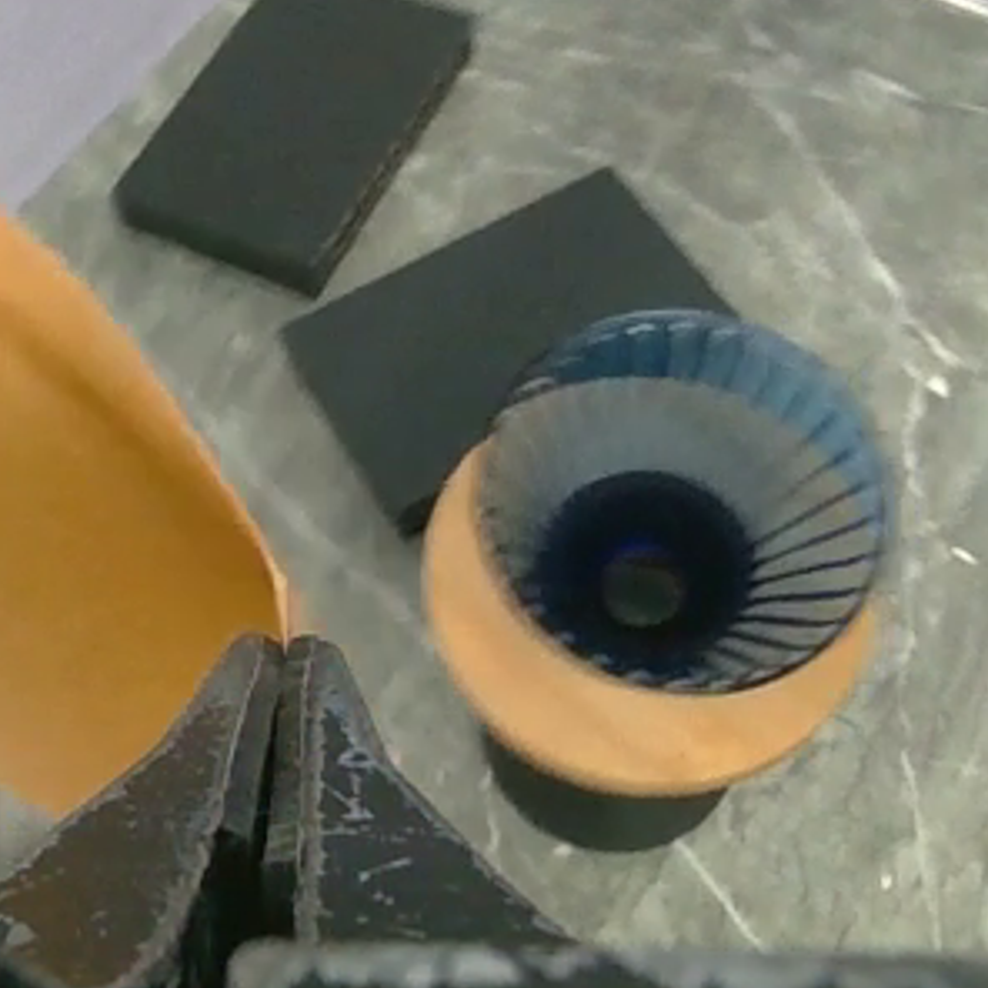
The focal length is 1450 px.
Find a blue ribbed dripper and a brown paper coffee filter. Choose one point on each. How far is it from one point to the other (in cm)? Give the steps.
Blue ribbed dripper: at (682, 475), depth ≈ 39.7 cm
Brown paper coffee filter: at (25, 559), depth ≈ 18.2 cm
Gap in the image plane ≈ 13.3 cm
Depth gap = 39.7 − 18.2 = 21.5 cm
Distance = √(gap in the image plane² + depth gap²) = √(13.3² + 21.5²) = 25.3 cm
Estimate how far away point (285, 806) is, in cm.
9.8
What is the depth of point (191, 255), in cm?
63.8
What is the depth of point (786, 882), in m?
0.486
